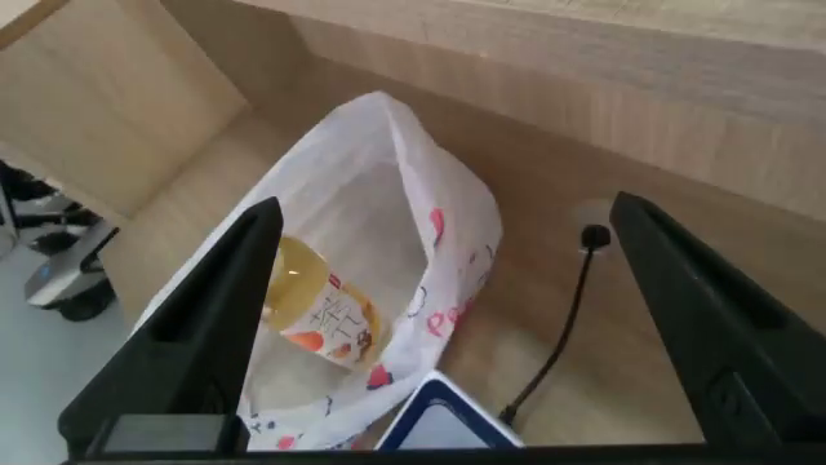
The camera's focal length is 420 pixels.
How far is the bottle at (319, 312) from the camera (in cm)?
30.8
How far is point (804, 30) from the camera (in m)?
0.104
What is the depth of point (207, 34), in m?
0.610
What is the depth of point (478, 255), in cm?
34.8
